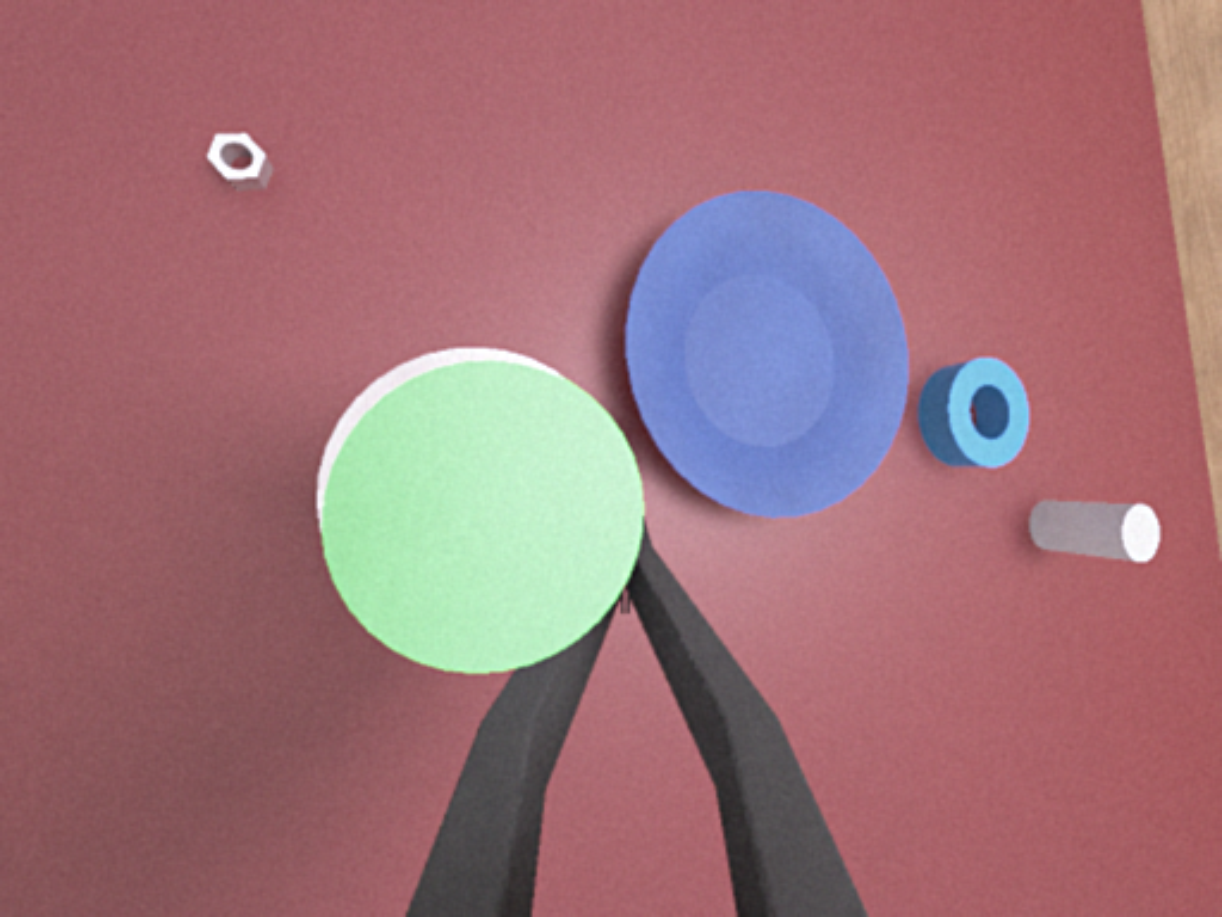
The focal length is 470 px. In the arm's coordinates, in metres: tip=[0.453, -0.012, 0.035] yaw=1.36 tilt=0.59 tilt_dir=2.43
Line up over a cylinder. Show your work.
Cylinder: at (1096, 528)
Where the gripper would land: (572, 515)
Offset right in the image ≈ 0.299 m
Offset up in the image ≈ -0.020 m
Image right, in the arm's axes = (cos(yaw), sin(yaw)) = (cos(1.36), sin(1.36)) = (0.209, 0.978)
Image up, in the arm's axes = (-sin(yaw), cos(yaw)) = (-0.978, 0.209)
Move = offset right * image right + offset up * image up = 0.299 * (0.209, 0.978) + (-0.020) * (-0.978, 0.209) = (0.082, 0.288) m
Target = tip + move = (0.453, -0.012) + (0.082, 0.288) = (0.535, 0.276) m
Length of the move = sqrt(0.082^2 + 0.288^2) = 0.299 m
Lined up before the move (within 0.02 m)? 0.299 >= 0.02, so no
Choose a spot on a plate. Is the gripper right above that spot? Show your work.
Plate: at (767, 354)
Where the gripper would land: (572, 515)
Offset right in the image ≈ 0.104 m
Offset up in the image ≈ 0.078 m
Image right, in the arm's axes = (cos(yaw), sin(yaw)) = (cos(1.36), sin(1.36)) = (0.209, 0.978)
Image up, in the arm's axes = (-sin(yaw), cos(yaw)) = (-0.978, 0.209)
Move = offset right * image right + offset up * image up = 0.104 * (0.209, 0.978) + 0.078 * (-0.978, 0.209) = (-0.055, 0.118) m
Target = tip + move = (0.453, -0.012) + (-0.055, 0.118) = (0.398, 0.106) m
Length of the move = sqrt((-0.055)^2 + 0.118^2) = 0.130 m
Lined up (within 0.02 m)? 0.130 >= 0.02, so no
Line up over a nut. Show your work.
Nut: at (237, 149)
Where the gripper would land: (572, 515)
Offset right in the image ≈ -0.127 m
Offset up in the image ≈ 0.147 m
Image right, in the arm's axes = (cos(yaw), sin(yaw)) = (cos(1.36), sin(1.36)) = (0.209, 0.978)
Image up, in the arm's axes = (-sin(yaw), cos(yaw)) = (-0.978, 0.209)
Move = offset right * image right + offset up * image up = -0.127 * (0.209, 0.978) + 0.147 * (-0.978, 0.209) = (-0.170, -0.093) m
Target = tip + move = (0.453, -0.012) + (-0.170, -0.093) = (0.283, -0.105) m
Length of the move = sqrt((-0.170)^2 + (-0.093)^2) = 0.194 m
Lined up before the move (within 0.02 m)? 0.194 >= 0.02, so no
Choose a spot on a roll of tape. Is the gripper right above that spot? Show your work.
Roll of tape: at (991, 414)
Where the gripper would land: (572, 515)
Offset right in the image ≈ 0.256 m
Offset up in the image ≈ 0.049 m
Image right, in the arm's axes = (cos(yaw), sin(yaw)) = (cos(1.36), sin(1.36)) = (0.209, 0.978)
Image up, in the arm's axes = (-sin(yaw), cos(yaw)) = (-0.978, 0.209)
Move = offset right * image right + offset up * image up = 0.256 * (0.209, 0.978) + 0.049 * (-0.978, 0.209) = (0.006, 0.261) m
Target = tip + move = (0.453, -0.012) + (0.006, 0.261) = (0.459, 0.249) m
Length of the move = sqrt(0.006^2 + 0.261^2) = 0.261 m
Lined up (within 0.02 m)? 0.261 >= 0.02, so no
